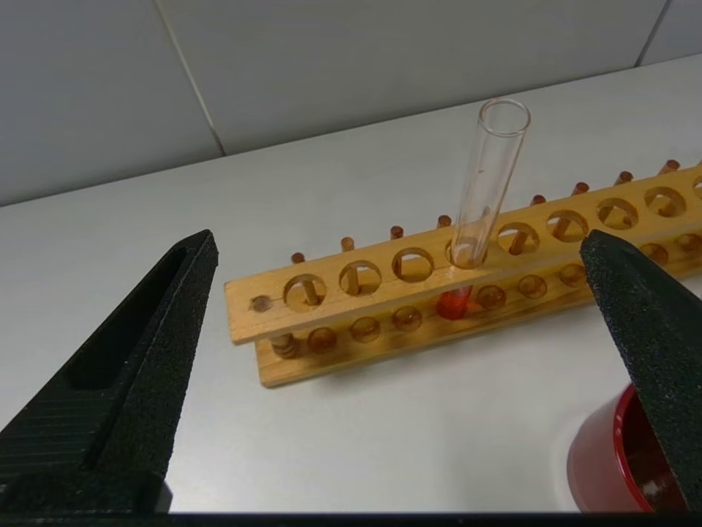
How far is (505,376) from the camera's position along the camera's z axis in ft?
0.99

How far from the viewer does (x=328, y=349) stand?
1.011ft

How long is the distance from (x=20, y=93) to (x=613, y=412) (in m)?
0.43

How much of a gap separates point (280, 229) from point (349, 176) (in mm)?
76

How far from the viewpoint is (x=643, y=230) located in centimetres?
24.8

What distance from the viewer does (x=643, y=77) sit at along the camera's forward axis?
0.43 meters

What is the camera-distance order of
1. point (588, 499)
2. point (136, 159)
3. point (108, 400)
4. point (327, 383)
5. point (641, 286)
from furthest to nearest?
point (136, 159), point (327, 383), point (588, 499), point (641, 286), point (108, 400)

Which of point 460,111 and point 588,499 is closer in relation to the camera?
point 588,499

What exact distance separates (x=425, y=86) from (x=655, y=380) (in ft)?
1.21

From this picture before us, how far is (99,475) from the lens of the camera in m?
0.06

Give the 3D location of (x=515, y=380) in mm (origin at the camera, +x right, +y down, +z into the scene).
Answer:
(105, 75, 299)

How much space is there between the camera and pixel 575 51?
0.41m

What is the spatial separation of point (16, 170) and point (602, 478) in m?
0.47

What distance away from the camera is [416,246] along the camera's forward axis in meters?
0.26

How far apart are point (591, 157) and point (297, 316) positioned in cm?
29.3

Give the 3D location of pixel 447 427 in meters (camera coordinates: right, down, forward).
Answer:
(0.060, 0.100, 0.289)

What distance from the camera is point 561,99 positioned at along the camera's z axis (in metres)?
0.42

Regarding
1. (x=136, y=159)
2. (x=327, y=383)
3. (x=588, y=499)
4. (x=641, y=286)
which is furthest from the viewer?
(x=136, y=159)

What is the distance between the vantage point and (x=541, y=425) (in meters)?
0.28

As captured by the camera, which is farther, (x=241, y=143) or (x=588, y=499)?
(x=241, y=143)

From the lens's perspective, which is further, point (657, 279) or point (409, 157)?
point (409, 157)

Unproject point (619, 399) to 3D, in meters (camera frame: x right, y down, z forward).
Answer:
(0.119, 0.060, 0.204)

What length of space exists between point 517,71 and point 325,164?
0.19 m
